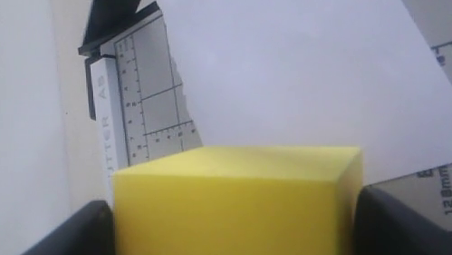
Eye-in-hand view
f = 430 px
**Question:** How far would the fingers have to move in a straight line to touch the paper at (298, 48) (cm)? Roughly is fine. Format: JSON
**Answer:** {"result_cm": 9}

